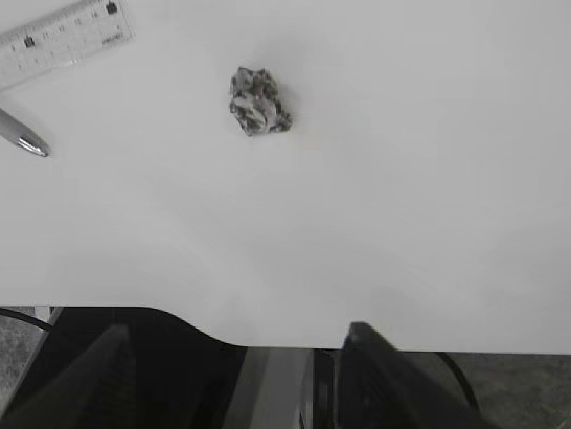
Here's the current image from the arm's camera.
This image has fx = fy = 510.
Operator: Tell me whether the jaws would still fall short of the ruler once pushed 10cm along their axis. Yes or no?
Robot: Yes
Operator: The ruler is the target. How far do I shift sideways and vertically to align (cm)?
Robot: 8.4 left; 5.4 up
